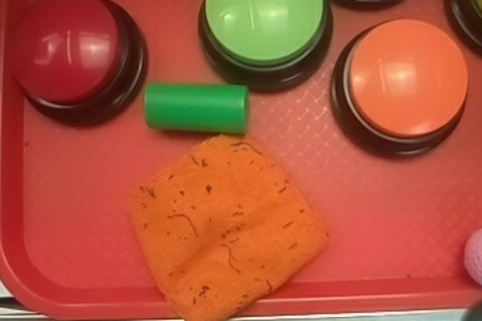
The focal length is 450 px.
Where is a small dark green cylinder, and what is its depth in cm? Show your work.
Pixel: (198, 108)
Opposite edges: (143, 105), (249, 110)
Apparent span = √((249 − 143)² + (110 − 105)²) = 106 px
Physical span ≈ 6.4 cm
Distance from the camera = focal length × physical span ÷ apparent span = 450 × 6.4 ÷ 106 = 27.2 cm
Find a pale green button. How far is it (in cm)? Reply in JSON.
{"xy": [266, 12], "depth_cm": 26.0}
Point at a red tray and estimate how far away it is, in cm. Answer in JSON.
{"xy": [422, 220], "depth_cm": 29.2}
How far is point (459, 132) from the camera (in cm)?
29.5
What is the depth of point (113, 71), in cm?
26.6
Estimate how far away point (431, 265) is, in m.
0.292
